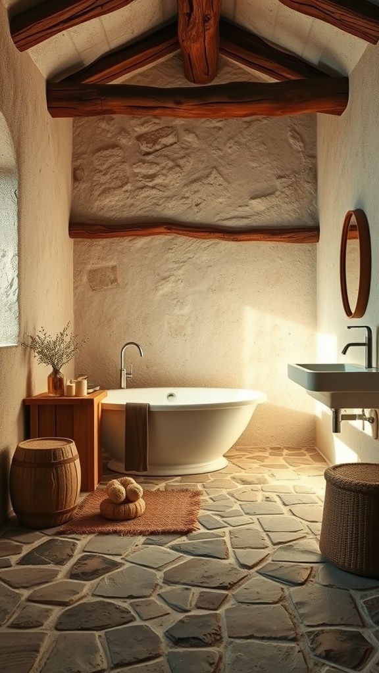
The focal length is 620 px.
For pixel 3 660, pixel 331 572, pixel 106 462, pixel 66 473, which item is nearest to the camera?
pixel 3 660

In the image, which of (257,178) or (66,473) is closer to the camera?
(66,473)

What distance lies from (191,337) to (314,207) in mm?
1496

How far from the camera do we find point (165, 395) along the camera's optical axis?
496cm

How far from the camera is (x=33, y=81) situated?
12.7 feet

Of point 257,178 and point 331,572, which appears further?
point 257,178

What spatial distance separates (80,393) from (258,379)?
5.84ft

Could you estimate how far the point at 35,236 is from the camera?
13.0ft

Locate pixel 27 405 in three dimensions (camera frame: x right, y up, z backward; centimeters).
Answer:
(-98, -42, -376)

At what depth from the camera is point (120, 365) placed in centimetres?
514

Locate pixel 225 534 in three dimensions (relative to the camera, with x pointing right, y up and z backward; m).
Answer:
(0.18, -1.00, -3.12)

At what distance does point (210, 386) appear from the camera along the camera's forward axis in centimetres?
522

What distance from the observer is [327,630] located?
2.12 meters

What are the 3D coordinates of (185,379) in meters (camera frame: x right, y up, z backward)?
(-0.04, -0.36, -5.20)

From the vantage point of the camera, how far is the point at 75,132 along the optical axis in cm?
521

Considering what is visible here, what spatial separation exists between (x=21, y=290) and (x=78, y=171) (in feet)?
6.37

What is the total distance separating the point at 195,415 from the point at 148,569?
4.96 feet

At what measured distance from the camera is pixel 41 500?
10.5 ft

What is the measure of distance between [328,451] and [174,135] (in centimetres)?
287

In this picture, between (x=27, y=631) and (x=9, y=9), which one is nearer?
(x=27, y=631)

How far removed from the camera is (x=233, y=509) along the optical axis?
3529 millimetres

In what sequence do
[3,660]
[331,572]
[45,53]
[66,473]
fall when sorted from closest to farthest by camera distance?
[3,660] < [331,572] < [66,473] < [45,53]

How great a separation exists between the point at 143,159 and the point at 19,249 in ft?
6.58
